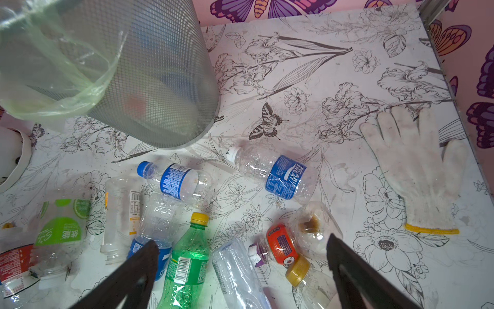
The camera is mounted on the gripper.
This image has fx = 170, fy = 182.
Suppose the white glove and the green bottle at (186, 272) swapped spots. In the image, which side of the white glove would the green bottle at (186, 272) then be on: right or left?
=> right
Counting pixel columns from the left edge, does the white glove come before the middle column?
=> no
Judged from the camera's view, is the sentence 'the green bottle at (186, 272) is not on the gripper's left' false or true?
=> false
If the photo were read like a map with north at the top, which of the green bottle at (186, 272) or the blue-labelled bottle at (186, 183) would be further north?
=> the blue-labelled bottle
